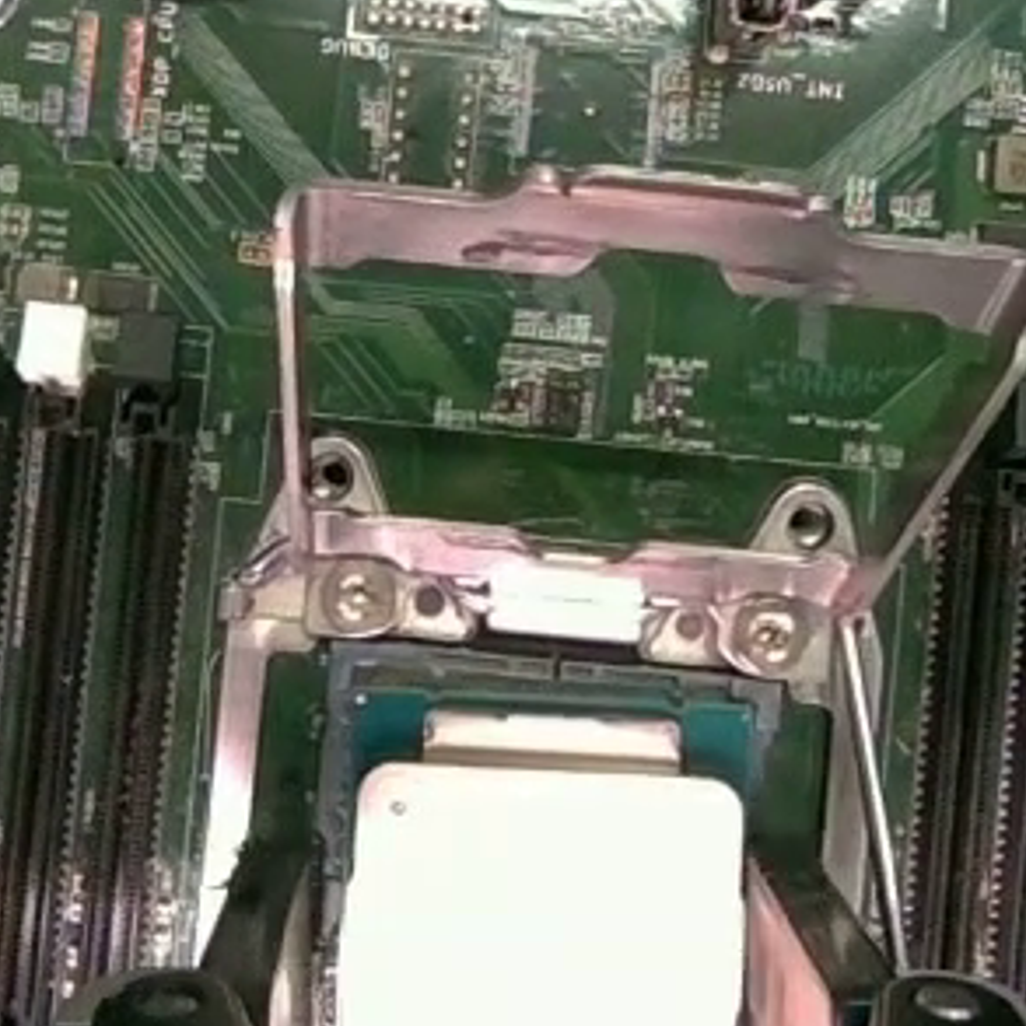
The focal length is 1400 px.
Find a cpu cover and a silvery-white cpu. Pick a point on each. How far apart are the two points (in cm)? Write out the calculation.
Cpu cover: at (663, 218), depth: about 10.5 cm
Silvery-white cpu: at (541, 964), depth: about 14.2 cm
Offset across the image: about 7.5 cm
Depth offset = 14.2 - 10.5 = 3.7 cm
Total distance = sqrt(offset across the image^2 + depth offset^2) = sqrt(7.5^2 + 3.7^2) = 8.4 cm
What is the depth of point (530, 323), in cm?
16.2
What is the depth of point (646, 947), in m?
0.14
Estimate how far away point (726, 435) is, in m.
0.16
